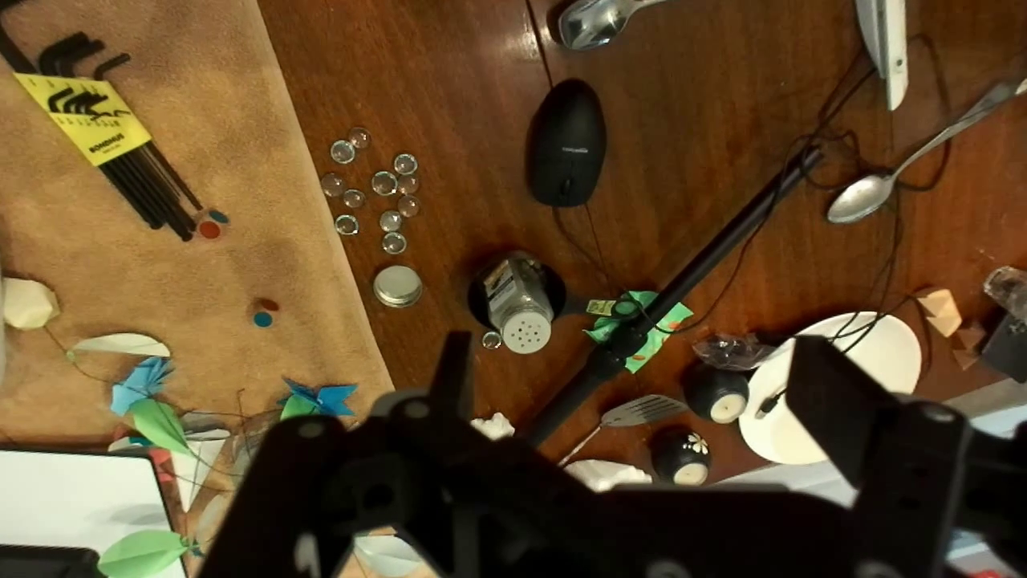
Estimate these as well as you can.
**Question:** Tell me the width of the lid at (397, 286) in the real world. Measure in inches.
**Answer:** 1.8 in

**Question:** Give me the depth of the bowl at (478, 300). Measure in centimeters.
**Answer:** 54.3 cm

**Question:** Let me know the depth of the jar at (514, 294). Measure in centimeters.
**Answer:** 48.8 cm

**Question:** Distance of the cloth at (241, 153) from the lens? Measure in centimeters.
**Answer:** 46.9 cm

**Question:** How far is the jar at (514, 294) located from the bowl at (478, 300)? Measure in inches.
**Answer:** 2.5 in

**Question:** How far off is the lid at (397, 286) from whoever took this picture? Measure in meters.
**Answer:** 0.550 m

